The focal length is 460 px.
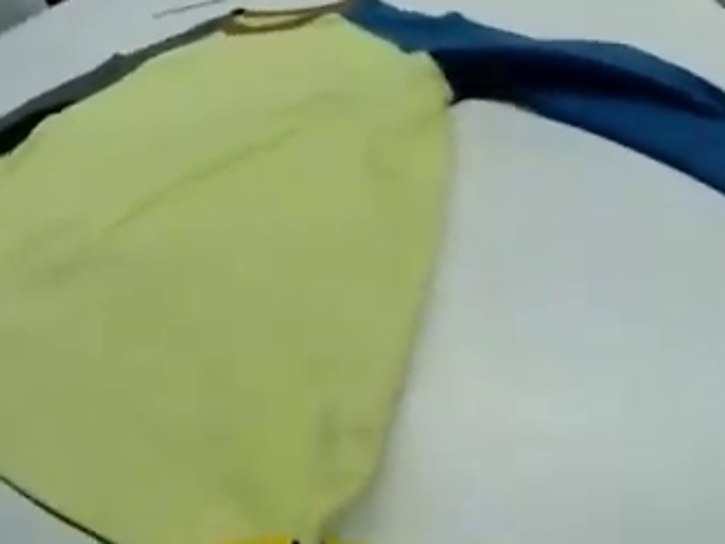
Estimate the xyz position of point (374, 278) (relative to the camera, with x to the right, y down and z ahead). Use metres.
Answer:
(0.005, 0.002, 0.173)

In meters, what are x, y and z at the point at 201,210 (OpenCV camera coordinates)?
(-0.077, -0.031, 0.214)

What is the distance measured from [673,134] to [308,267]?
21.5 centimetres

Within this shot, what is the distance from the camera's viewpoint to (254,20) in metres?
0.381

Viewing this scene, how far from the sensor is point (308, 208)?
0.202 metres

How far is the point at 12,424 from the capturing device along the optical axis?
15.2 cm

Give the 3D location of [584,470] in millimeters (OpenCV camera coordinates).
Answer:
(69, 57, 120)

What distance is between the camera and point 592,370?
140mm

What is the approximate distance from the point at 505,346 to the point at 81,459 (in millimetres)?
159

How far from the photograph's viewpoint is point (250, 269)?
0.603 feet

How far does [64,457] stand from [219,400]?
0.232 ft

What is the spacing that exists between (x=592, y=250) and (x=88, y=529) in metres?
0.218

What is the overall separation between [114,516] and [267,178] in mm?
165

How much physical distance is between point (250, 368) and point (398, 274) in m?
0.064

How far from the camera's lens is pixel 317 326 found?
0.530 feet

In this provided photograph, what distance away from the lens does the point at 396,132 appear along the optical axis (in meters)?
0.224

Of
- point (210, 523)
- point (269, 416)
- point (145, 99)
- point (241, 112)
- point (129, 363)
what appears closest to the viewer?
point (210, 523)

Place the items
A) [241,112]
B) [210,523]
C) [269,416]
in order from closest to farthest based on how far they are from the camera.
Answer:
[210,523] → [269,416] → [241,112]

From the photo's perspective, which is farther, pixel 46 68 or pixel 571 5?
pixel 46 68

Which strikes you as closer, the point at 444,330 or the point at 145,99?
the point at 444,330

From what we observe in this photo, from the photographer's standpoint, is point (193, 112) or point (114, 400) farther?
point (193, 112)

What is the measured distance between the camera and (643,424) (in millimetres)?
125

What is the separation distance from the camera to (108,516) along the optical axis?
12.5cm
